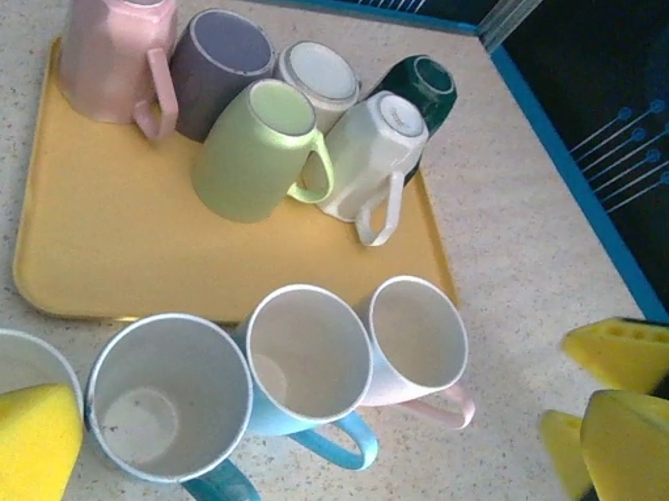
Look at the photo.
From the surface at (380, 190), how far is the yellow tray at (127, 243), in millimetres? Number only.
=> 216
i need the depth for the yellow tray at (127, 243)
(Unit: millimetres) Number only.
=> 381
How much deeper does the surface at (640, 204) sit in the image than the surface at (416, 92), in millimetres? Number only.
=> 262
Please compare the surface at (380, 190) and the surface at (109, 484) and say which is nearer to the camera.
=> surface at (109, 484)
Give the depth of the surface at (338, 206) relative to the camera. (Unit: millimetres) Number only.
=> 478
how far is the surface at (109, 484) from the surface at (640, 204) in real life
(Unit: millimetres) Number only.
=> 748
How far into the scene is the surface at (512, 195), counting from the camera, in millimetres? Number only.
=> 662
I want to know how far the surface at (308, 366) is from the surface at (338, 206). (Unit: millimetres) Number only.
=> 170
